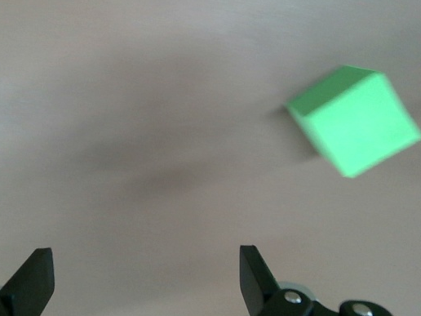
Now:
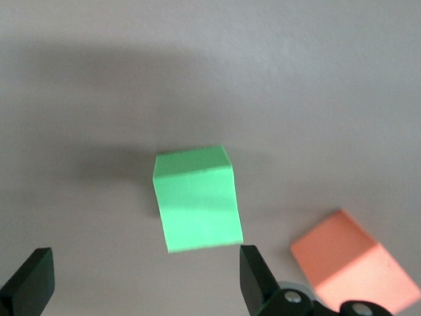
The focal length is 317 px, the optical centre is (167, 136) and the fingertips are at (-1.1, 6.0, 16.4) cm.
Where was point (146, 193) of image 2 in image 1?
[292, 141]
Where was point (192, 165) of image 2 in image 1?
[335, 89]
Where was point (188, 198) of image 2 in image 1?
[348, 120]
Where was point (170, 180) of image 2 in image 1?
[323, 112]
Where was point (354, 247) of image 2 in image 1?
out of view
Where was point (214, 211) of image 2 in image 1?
[380, 120]
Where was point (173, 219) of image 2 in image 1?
[340, 146]
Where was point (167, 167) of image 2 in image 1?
[310, 104]
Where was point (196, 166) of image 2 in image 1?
[339, 88]
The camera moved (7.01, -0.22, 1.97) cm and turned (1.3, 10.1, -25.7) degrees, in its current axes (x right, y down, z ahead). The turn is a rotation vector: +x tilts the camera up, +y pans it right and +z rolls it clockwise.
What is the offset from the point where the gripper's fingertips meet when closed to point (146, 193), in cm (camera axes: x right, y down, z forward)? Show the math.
Same point in image 1: (292, 141)
Lens distortion: small
Corrected for the turn = (292, 141) rotated by (-1.3, -10.1, 25.7) degrees = (218, 187)
Disparity in x = 218 − 146 = 72 px
Pixels from centre = 218 − 167 = 51 px
Depth = (focal length × move right − pixels from centre × move ahead) / disparity = (317 × 7.01 − 51 × 1.97) / 72 = (2222.17 − 100.47) / 72 = 2121.7 / 72 = 29.5 cm
Right of the camera = (x − centre x) × depth / focal length = (146 − 167) × 29.5 / 317 = -2.0 cm
Down from the camera = (y − centre y) × depth / focal length = (193 − 136) × 29.5 / 317 = 5.3 cm
From the fingertips = (right, down, depth) − fingertips = (-2.0, 5.3, 29.5) − (-1.1, 6.0, 16.4) = (-0.9, -0.7, 13.1) cm
Between the fingers? no
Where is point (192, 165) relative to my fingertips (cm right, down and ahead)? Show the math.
Same point in image 1: (335, 89)
Lens distortion: small
Corrected for the turn = (335, 89) rotated by (-1.3, -10.1, 25.7) degrees = (272, 159)
Disparity in x = 272 − 192 = 80 px
Pixels from centre = 272 − 167 = 105 px
Depth = (focal length × move right − pixels from centre × move ahead) / disparity = (317 × 7.01 − 105 × 1.97) / 80 = (2222.17 − 206.85) / 80 = 2015.32 / 80 = 25.2 cm
Right of the camera = (x − centre x) × depth / focal length = (192 − 167) × 25.2 / 317 = 2.0 cm
Down from the camera = (y − centre y) × depth / focal length = (165 − 136) × 25.2 / 317 = 2.3 cm
From the fingertips = (right, down, depth) − fingertips = (2.0, 2.3, 25.2) − (-1.1, 6.0, 16.4) = (3.1, -3.7, 8.8) cm
Between the fingers? no
